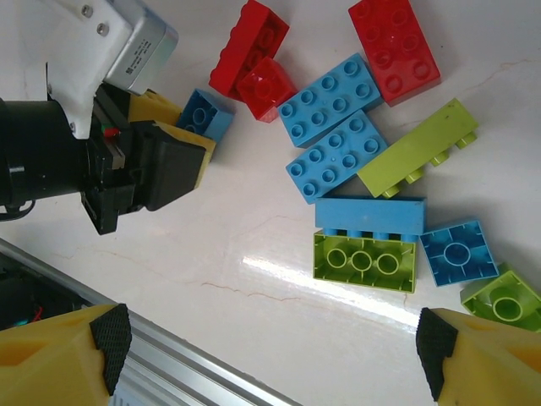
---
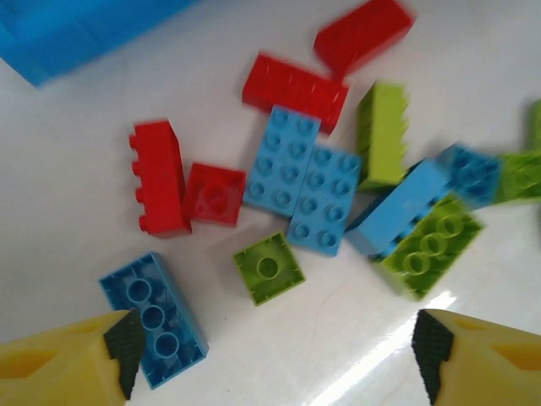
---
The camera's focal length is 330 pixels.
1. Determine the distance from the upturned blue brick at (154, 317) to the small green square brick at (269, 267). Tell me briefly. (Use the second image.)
Roughly 68 mm.
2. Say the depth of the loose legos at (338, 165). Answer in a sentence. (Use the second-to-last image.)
The loose legos at (338, 165) sits about 214 mm away.
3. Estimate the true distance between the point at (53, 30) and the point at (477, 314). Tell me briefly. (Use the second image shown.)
Around 297 mm.
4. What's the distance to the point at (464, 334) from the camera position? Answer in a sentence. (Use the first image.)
It's roughly 73 mm from the lens.
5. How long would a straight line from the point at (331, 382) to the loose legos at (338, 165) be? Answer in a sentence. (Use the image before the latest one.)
It comes to 165 mm.
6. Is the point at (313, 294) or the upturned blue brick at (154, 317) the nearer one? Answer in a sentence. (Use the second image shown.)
That's the upturned blue brick at (154, 317).
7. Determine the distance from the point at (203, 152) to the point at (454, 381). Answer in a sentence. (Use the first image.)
I get 190 mm.
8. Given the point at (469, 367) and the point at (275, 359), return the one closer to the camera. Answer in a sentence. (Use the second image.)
The nearer one is the point at (469, 367).
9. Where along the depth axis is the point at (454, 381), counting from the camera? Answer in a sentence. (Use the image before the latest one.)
The point at (454, 381) sits about 76 mm away.
